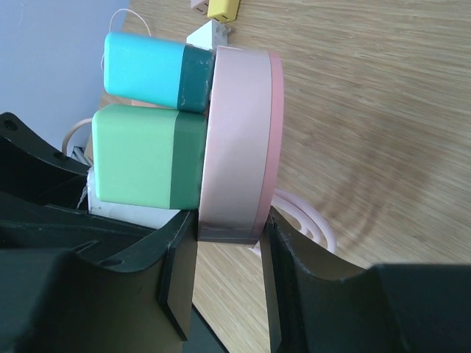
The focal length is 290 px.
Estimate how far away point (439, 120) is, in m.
0.23
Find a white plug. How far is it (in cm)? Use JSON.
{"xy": [210, 36], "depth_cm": 39.2}
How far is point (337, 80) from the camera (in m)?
0.30
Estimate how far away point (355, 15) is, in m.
0.29
